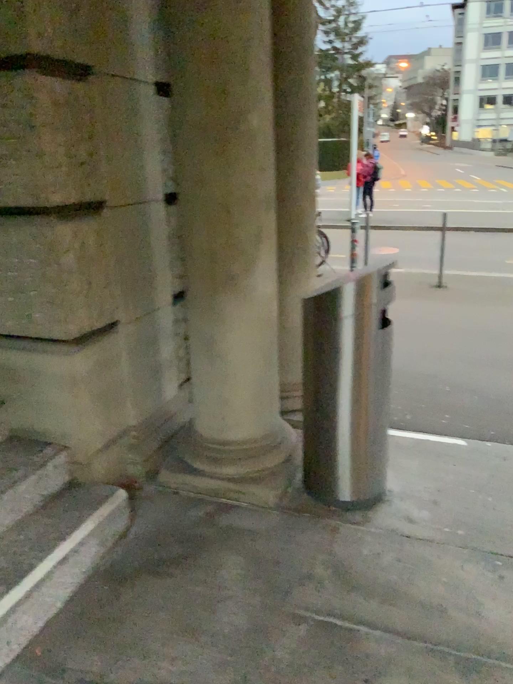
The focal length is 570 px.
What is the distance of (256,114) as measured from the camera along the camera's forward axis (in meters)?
2.14

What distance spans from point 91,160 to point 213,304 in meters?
0.74

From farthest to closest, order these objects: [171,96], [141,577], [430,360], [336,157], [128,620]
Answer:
[430,360], [336,157], [171,96], [141,577], [128,620]

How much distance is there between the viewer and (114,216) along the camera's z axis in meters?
2.36

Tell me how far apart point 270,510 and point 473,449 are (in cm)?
118

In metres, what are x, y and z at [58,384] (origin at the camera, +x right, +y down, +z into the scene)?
(-0.81, 0.21, 2.34)

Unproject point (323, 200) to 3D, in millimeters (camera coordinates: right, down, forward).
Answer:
(349, -689, 2914)

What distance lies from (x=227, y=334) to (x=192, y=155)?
730 mm

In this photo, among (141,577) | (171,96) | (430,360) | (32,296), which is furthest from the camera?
(430,360)

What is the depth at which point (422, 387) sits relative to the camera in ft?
13.4

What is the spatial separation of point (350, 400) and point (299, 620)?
0.82 m

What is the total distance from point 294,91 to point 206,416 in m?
1.55

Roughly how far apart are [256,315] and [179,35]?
113 cm

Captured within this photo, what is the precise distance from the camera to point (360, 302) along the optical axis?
2.17 meters

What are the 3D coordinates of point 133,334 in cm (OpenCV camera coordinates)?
(-56, 0, 259)

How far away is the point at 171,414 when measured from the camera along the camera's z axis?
2.84m

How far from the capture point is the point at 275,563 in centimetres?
210

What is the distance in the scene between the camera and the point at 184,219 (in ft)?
7.74

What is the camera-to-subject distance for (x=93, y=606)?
1.91 metres

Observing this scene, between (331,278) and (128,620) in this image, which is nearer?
(128,620)

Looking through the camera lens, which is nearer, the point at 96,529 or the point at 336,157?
the point at 96,529

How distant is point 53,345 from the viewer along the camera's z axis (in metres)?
2.30

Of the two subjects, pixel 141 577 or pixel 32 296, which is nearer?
pixel 141 577
